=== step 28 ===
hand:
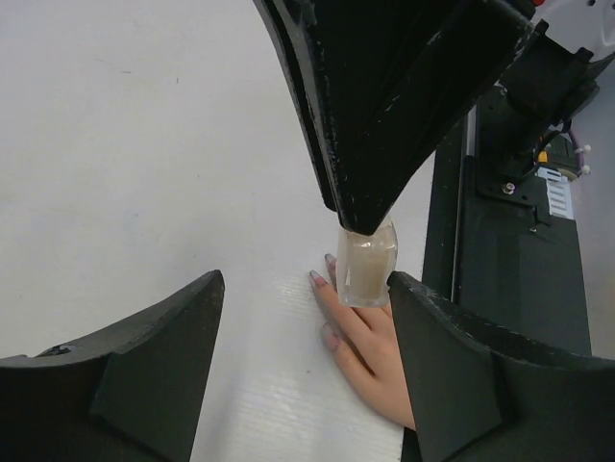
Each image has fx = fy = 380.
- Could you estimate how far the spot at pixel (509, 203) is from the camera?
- 43.0 centimeters.
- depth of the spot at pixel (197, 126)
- 45.1 centimeters.
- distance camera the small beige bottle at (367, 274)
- 14.7 centimeters.
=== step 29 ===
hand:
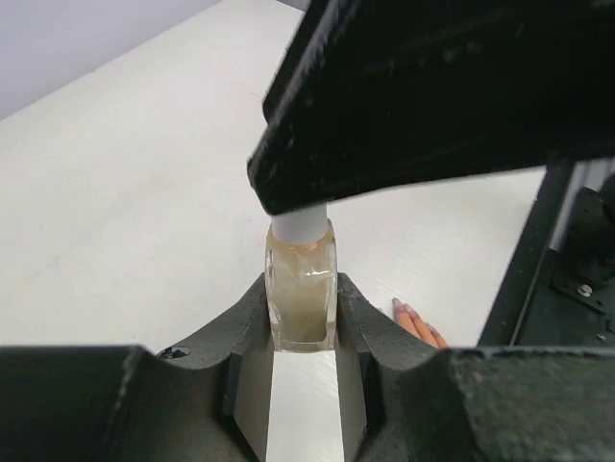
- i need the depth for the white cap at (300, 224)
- 10.1 centimeters.
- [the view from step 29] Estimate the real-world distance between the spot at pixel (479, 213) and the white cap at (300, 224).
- 47.5 centimeters.
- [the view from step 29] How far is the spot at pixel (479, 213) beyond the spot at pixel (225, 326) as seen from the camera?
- 42.0 centimeters.
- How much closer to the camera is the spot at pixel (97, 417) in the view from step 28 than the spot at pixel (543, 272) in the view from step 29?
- 40.2 centimeters.
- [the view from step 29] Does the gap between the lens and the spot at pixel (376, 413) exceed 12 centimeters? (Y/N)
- N.
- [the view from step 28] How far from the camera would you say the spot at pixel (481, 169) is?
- 44.6 centimeters.
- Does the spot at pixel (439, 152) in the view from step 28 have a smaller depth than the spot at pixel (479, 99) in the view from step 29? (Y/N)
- N.
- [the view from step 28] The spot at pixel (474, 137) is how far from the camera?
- 47.8 centimeters.
